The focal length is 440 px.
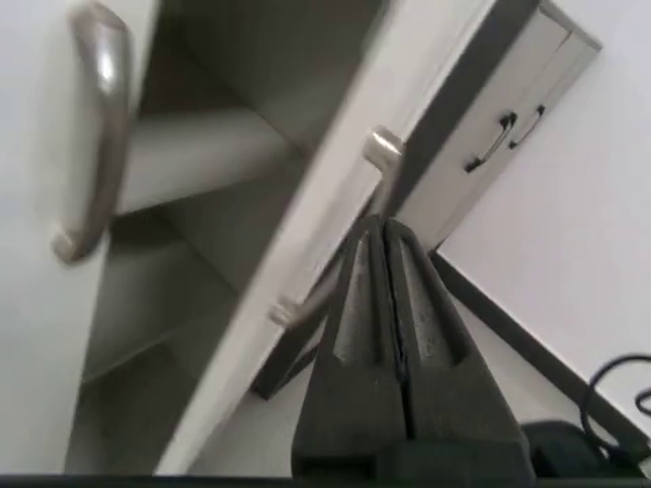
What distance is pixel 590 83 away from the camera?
84.3 centimetres

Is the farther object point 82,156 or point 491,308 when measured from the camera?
point 491,308

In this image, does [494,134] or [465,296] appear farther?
[465,296]

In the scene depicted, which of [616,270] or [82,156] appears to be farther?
[616,270]

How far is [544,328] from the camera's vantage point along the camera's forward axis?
1091 millimetres

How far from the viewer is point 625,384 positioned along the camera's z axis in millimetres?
1002

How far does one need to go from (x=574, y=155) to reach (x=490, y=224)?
244 mm

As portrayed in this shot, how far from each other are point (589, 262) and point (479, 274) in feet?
0.847

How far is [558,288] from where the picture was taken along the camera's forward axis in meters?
1.034

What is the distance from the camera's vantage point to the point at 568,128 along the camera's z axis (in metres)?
0.894

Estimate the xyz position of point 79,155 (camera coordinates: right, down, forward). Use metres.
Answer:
(-0.078, -0.028, 0.144)

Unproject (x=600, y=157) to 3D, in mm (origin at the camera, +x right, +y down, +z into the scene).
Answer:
(567, -178, 884)

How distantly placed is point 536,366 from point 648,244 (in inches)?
16.67

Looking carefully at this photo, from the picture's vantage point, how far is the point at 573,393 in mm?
1107

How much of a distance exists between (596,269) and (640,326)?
0.164 meters

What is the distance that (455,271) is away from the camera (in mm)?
1164

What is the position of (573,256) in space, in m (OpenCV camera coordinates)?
(0.569, 0.030, 0.987)

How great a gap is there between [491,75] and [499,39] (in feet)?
0.109

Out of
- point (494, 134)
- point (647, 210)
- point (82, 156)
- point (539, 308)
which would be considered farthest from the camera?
point (539, 308)

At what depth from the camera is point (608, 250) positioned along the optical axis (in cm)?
94.1

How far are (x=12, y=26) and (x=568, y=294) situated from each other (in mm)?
1138

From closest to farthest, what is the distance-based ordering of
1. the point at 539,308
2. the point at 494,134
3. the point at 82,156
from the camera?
the point at 82,156
the point at 494,134
the point at 539,308

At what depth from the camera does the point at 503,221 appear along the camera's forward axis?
41.13 inches
